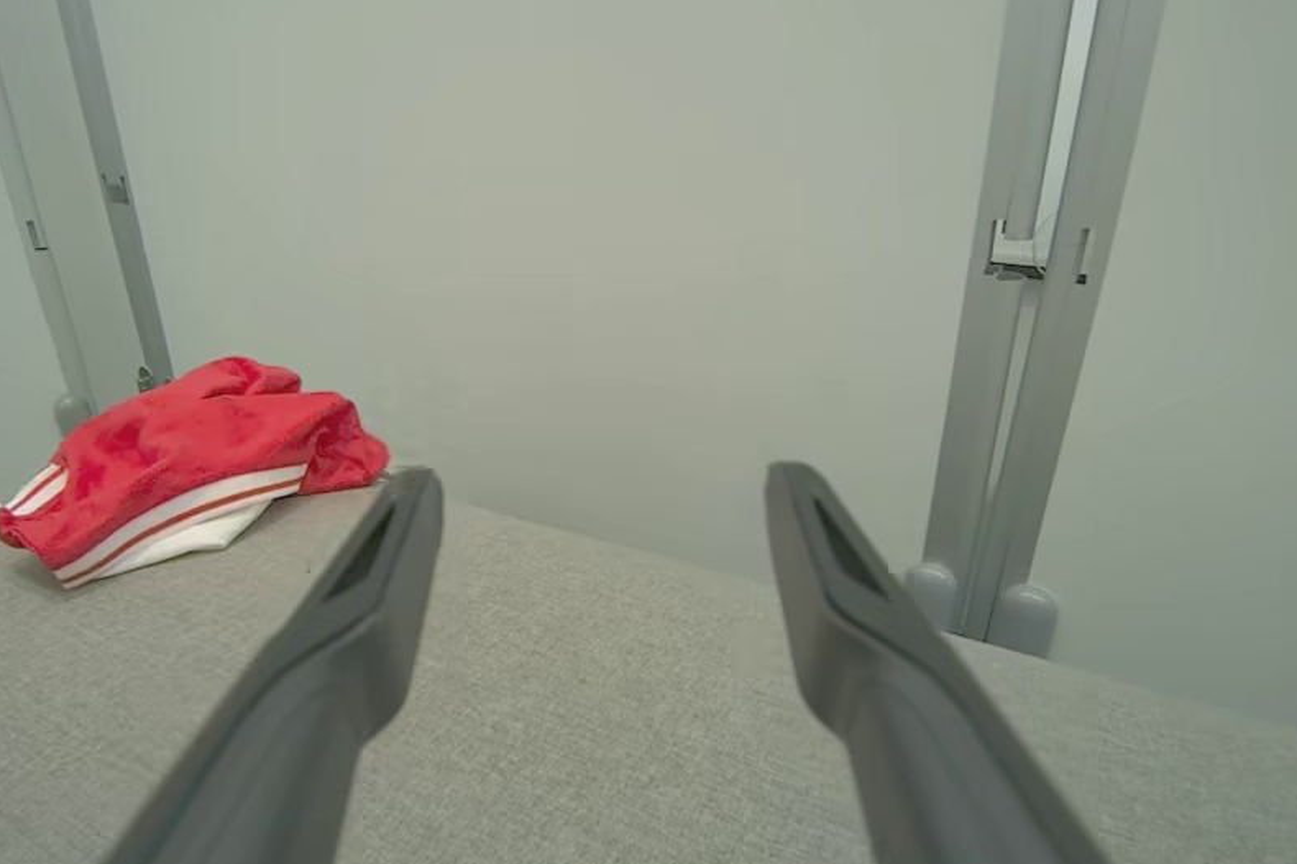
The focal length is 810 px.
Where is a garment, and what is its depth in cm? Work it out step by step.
Position in the image: (168, 472)
Edges: (9, 545), (343, 399)
Apparent size = √((343 - 9)² + (545 - 399)²) = 365 px
Actual size ≈ 19.4 cm
Distance = focal length × actual size / apparent size = 810 × 19.4 / 365 = 43.1 cm
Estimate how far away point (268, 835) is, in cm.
6.3
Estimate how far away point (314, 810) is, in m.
0.07
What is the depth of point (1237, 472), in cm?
49.8
